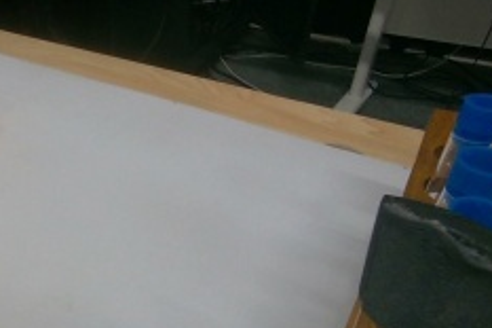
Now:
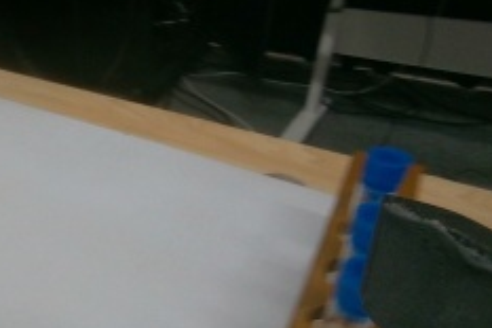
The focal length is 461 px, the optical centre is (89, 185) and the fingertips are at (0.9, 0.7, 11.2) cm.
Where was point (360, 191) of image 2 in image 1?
[451, 142]
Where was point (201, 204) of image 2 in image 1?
[256, 171]
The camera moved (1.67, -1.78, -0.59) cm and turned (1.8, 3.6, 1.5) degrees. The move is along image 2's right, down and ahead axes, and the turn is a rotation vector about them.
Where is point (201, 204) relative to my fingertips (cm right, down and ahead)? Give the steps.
Match in image 1: (256, 171)
Lens distortion: small
Without the rotation = (256, 171) rotated by (-1.8, -3.6, -1.5) degrees = (224, 182)
Disparity in x = 224 - 201 = 23 px
Pixels from centre = 224 - 89 = 135 px
Depth = (focal length · move right - pixels from centre · move ahead) / disparity = (461 · 1.67 - 135 · (-0.59)) / 23 = (769.87 - (-79.65)) / 23 = 849.52 / 23 = 36.9 cm
Right of the camera = (x - centre x) · depth / focal length = (201 - 89) · 36.9 / 461 = 9.0 cm
Down from the camera = (y - centre y) · depth / focal length = (204 - 185) · 36.9 / 461 = 1.5 cm
Offset = (right, down, depth) - fingertips = (9.0, 1.5, 36.9) - (0.9, 0.7, 11.2) = (8.1, 0.8, 25.7) cm
Between the fingers? no
